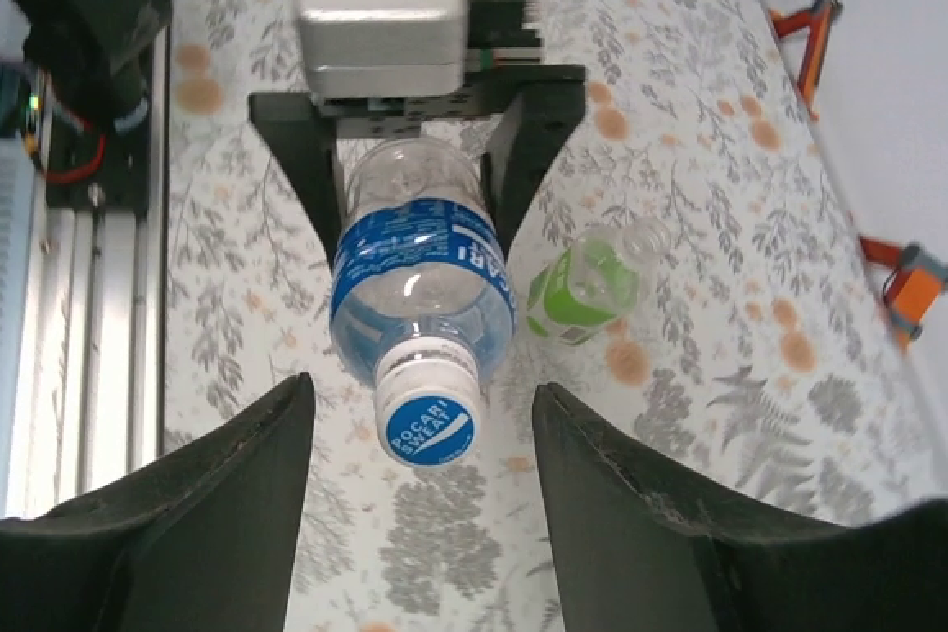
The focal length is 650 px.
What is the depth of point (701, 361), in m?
0.591
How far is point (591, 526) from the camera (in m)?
0.096
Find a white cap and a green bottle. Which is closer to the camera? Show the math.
White cap: at (429, 395), depth: about 17.1 cm
Green bottle: at (603, 274), depth: about 44.6 cm
Compare the depths: 17.1 < 44.6
Answer: white cap
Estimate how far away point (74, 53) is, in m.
0.405
